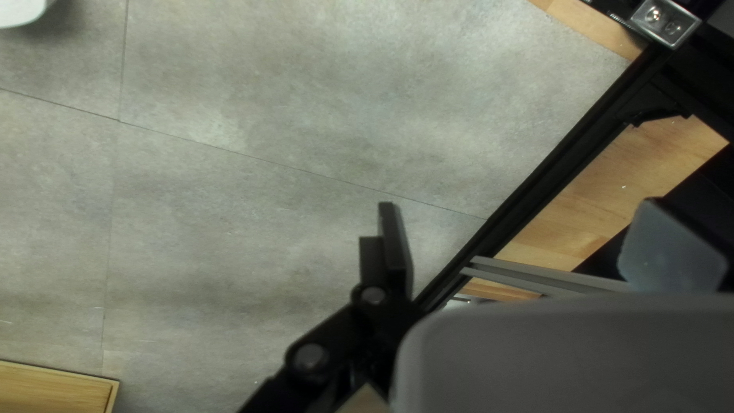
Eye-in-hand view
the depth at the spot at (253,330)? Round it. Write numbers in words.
Forty-seven centimetres.
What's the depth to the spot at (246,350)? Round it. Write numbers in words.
Fifty centimetres.
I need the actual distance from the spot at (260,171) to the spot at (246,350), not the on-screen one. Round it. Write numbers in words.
Twenty-eight centimetres.
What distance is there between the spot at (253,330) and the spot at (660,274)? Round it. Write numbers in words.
Forty-two centimetres.
